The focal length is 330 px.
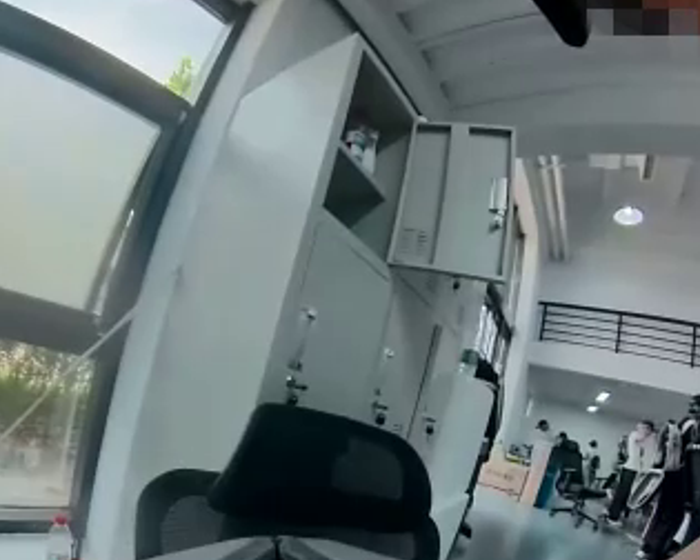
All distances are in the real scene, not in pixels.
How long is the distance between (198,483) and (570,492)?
210.64 inches

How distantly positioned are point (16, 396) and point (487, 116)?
2.72 meters

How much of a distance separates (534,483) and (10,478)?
227.06 inches

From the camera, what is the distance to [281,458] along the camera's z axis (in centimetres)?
42.5

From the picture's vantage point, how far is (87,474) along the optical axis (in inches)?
29.47

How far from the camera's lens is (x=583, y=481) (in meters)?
3.77

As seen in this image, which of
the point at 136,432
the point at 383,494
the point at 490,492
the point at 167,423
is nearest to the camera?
the point at 383,494

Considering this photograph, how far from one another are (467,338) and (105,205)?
1.46 m

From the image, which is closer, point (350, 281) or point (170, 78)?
point (350, 281)

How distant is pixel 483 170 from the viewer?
2.829 ft

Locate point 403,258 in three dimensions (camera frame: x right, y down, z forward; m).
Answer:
(0.123, -0.050, 0.812)

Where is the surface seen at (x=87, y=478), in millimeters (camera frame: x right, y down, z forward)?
(-843, 608, 745)

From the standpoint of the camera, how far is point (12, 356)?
26.94 inches

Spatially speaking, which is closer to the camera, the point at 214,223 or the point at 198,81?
the point at 214,223

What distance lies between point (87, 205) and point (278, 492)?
113.1cm

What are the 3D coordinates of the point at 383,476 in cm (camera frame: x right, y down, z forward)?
(6.6, 31.6, 49.4)

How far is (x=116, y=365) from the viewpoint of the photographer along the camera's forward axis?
2.923 feet

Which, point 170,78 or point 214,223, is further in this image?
point 170,78

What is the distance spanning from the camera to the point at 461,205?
2.749 feet

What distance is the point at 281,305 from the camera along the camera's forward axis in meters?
0.53

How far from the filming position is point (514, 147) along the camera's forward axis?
34.36 inches

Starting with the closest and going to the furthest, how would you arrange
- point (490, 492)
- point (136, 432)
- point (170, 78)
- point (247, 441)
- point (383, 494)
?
point (247, 441), point (383, 494), point (136, 432), point (170, 78), point (490, 492)

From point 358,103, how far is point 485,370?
277.9 centimetres
